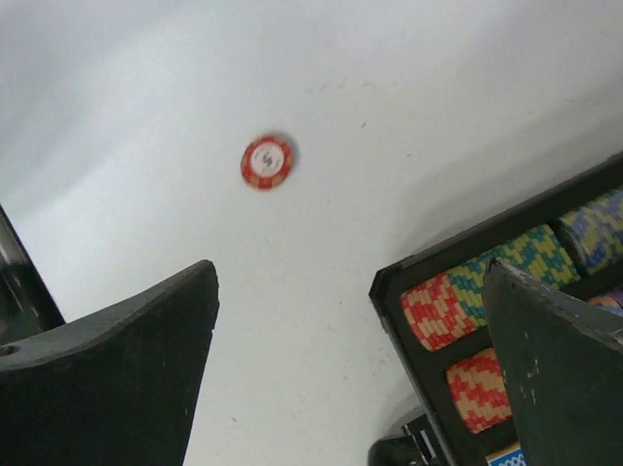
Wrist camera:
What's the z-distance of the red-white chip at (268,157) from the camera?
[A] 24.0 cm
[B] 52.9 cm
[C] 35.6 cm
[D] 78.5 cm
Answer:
C
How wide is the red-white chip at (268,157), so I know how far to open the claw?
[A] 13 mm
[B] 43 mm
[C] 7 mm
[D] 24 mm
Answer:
B
